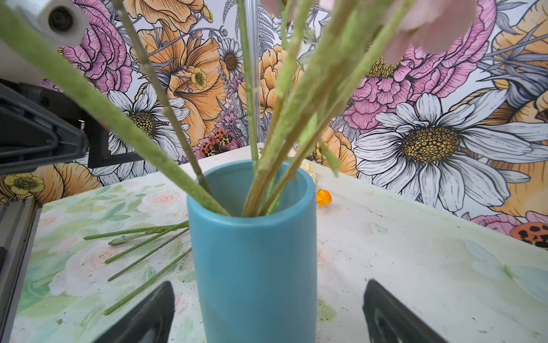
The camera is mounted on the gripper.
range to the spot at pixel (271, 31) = 27.1 inches
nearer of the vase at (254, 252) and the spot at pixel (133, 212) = The vase at (254, 252)
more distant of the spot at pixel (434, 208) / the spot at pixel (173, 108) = The spot at pixel (173, 108)
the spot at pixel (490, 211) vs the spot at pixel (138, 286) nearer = The spot at pixel (138, 286)
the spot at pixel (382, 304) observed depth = 3.0 inches
